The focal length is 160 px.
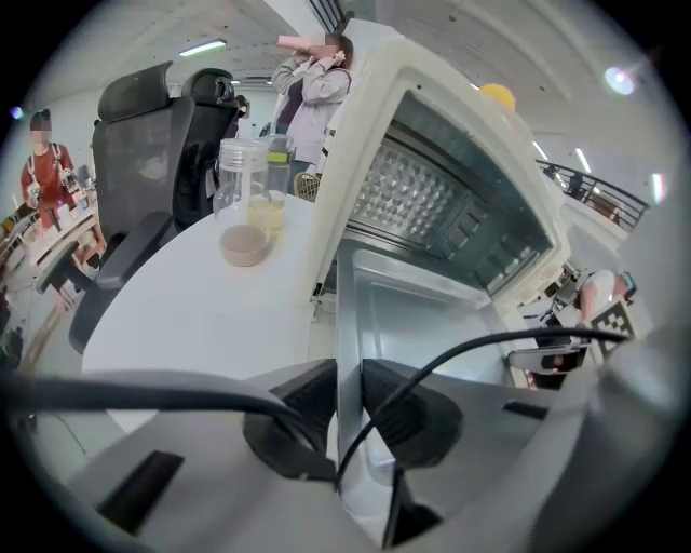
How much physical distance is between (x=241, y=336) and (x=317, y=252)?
13.2cm

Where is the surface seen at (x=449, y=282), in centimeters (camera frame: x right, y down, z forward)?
(14.8, 0.8, 21.1)

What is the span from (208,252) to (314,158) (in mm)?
979

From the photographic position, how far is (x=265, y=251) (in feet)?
0.788

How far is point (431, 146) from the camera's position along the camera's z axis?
0.220 m

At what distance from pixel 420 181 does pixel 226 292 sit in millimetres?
421

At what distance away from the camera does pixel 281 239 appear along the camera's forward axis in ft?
0.960

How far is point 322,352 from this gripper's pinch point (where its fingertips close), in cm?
8.0

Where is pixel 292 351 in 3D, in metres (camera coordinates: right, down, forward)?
(-0.062, 0.086, 0.170)

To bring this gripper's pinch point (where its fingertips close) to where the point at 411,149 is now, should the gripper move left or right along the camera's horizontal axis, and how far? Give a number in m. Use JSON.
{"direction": "right", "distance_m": 0.110}

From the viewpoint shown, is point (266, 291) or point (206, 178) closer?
point (266, 291)

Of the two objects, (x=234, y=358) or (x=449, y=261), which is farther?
(x=449, y=261)

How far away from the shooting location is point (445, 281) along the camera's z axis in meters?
0.210

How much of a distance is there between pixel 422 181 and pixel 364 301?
32.5 cm

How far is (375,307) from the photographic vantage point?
15.7 cm

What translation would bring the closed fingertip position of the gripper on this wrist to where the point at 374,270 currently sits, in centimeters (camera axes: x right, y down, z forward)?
(2.3, -6.0, 7.3)

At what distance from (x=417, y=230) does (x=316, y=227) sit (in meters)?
0.359

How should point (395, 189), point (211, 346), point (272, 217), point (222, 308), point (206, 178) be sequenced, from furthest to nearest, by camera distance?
point (206, 178) → point (395, 189) → point (272, 217) → point (222, 308) → point (211, 346)

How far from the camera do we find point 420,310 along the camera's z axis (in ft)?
0.571

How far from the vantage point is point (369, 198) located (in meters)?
0.346

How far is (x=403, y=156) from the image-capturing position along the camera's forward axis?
277 millimetres

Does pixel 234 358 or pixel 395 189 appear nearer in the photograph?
pixel 234 358

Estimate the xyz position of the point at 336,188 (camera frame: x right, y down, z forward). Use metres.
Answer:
(-0.007, -0.061, 0.103)

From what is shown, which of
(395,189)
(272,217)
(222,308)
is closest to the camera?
(222,308)

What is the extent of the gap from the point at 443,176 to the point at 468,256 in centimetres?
19.1

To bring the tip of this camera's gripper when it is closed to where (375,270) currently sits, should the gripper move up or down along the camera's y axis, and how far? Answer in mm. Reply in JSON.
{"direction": "up", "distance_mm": 60}

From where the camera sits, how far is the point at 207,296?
0.172 meters
